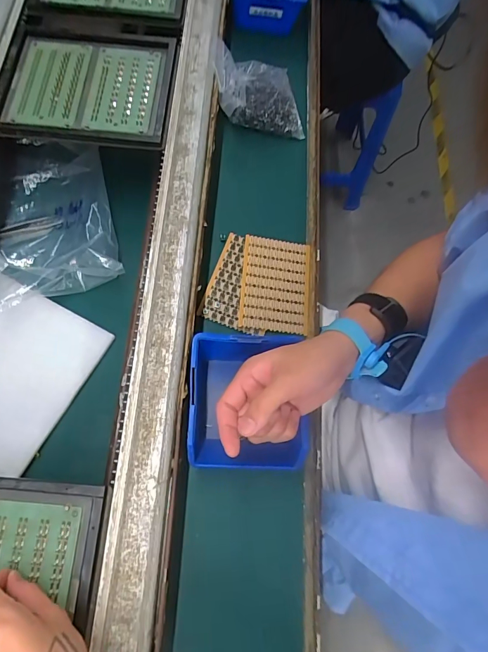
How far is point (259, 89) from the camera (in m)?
0.527
